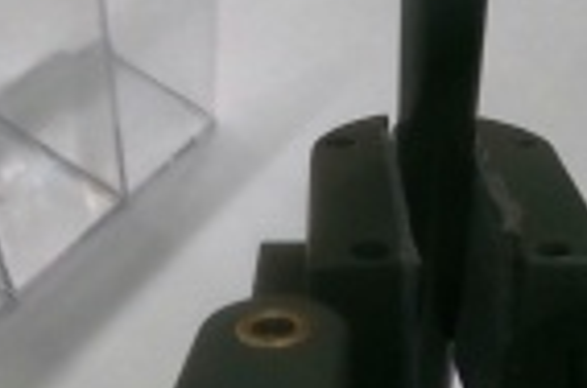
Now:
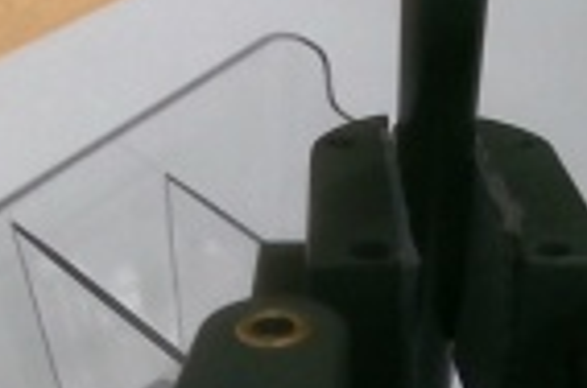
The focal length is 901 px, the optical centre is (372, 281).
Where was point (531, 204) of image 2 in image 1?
on the gripper
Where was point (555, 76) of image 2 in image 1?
out of view
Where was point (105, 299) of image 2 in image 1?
out of view
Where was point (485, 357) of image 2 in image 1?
on the gripper
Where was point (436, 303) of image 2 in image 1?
on the gripper
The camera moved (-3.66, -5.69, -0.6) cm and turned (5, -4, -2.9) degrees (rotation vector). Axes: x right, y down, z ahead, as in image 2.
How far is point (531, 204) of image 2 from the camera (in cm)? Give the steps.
Same point in image 1: it moves with the camera, so can't triangulate
Depth by eye ≈ 9.5 cm
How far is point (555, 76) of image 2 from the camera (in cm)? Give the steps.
Same point in image 1: out of view, so can't triangulate
Depth by eye ≈ 39.2 cm
